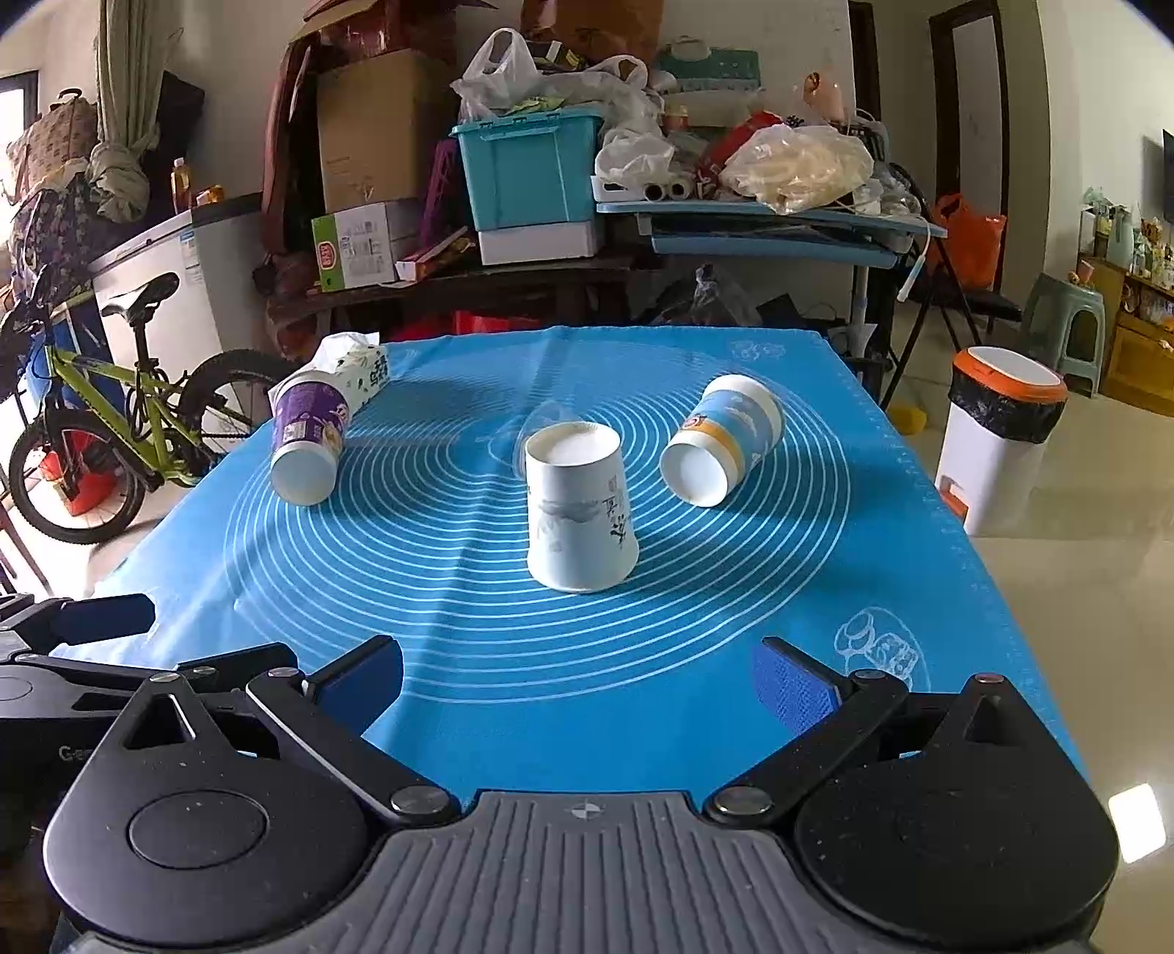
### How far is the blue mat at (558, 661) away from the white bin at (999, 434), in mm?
987 millimetres

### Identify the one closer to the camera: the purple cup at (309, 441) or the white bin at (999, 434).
the purple cup

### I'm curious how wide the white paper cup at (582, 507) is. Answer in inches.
2.1 inches

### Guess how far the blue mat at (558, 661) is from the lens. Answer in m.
0.256 metres

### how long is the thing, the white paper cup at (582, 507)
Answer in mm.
91 millimetres

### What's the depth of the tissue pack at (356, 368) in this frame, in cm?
52.2 centimetres

